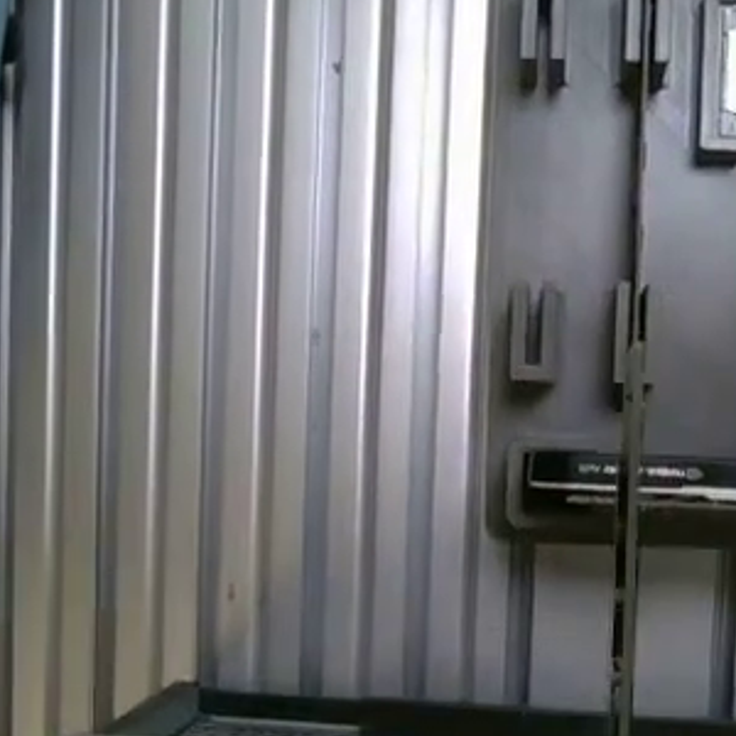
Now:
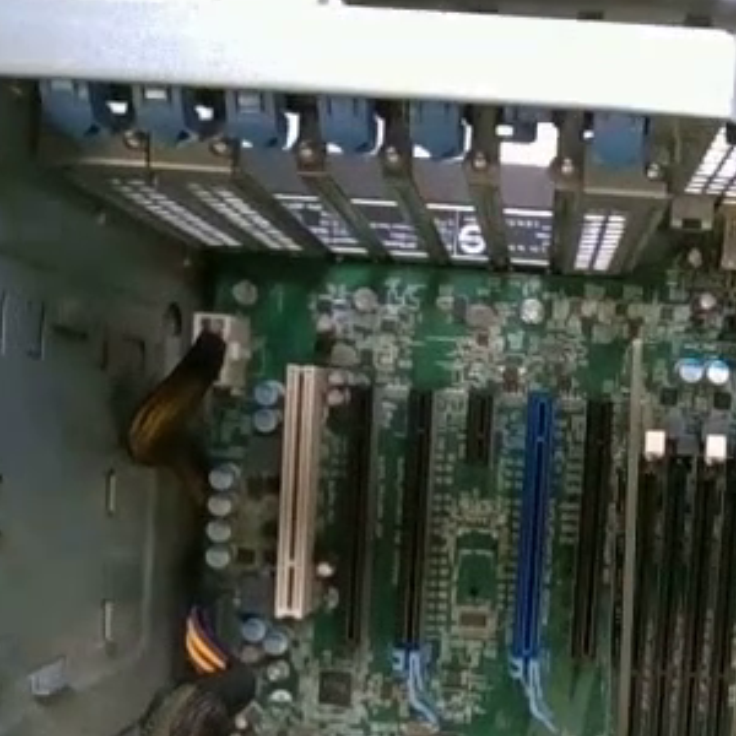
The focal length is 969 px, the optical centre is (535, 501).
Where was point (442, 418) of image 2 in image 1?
out of view
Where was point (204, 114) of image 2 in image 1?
out of view
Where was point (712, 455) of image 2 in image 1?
out of view
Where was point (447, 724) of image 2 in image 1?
out of view
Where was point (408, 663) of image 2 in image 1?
out of view
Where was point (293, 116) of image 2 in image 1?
out of view
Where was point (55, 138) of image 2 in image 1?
out of view
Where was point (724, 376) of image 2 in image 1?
out of view
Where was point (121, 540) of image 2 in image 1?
out of view
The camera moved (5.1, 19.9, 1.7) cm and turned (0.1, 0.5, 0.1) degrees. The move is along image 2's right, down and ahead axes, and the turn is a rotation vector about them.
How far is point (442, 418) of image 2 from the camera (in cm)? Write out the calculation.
Match in image 1: out of view, so can't triangulate
Estimated depth ≈ 33.9 cm
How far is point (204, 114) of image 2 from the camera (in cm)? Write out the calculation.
Match in image 1: out of view, so can't triangulate
Estimated depth ≈ 21.0 cm
